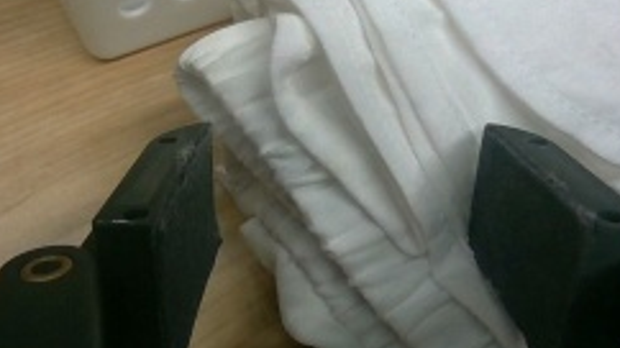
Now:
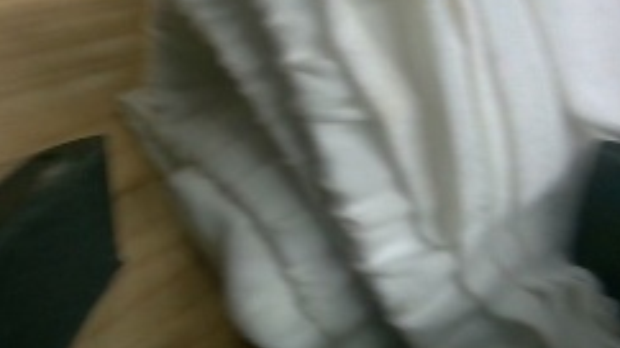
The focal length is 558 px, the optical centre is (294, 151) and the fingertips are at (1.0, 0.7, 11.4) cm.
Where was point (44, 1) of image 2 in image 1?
[147, 84]
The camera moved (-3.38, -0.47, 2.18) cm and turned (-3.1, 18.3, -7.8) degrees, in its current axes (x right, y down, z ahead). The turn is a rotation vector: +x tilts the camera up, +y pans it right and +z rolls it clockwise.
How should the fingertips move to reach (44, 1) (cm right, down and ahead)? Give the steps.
In image 1: (147, 84)
Lens distortion: small
Corrected for the turn = (147, 84) rotated by (3.1, -18.3, 7.8) degrees = (-56, 4)
Parallax in x = -56 − 44 = -100 px
Pixels from centre = -56 − 294 = -350 px
Depth = (focal length × move right − pixels from centre × move ahead) / parallax = (558 × (-3.38) − (-350) × 2.18) / (-100) = (-1886.04 − (-763)) / (-100) = -1123.04 / (-100) = 11.2 cm
Right of the camera = (x − centre x) × depth / focal length = (44 − 294) × 11.2 / 558 = -5.0 cm
Down from the camera = (y − centre y) × depth / focal length = (1 − 151) × 11.2 / 558 = -3.0 cm
Offset = (right, down, depth) − fingertips = (-5.0, -3.0, 11.2) − (1.0, 0.7, 11.4) = (-6.0, -3.7, -0.2) cm
Between the fingers? no
